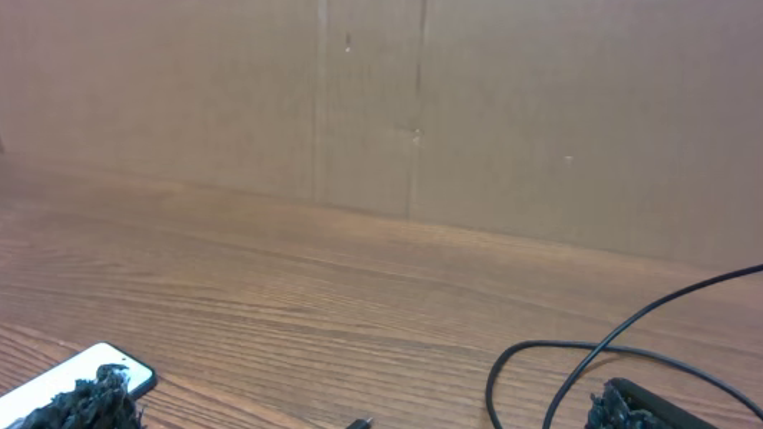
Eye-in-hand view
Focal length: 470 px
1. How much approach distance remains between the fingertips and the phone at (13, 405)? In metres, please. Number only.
0.176
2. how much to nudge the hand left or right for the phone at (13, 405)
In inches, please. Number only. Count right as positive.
-10.3
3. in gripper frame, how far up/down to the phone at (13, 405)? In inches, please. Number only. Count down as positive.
7.2
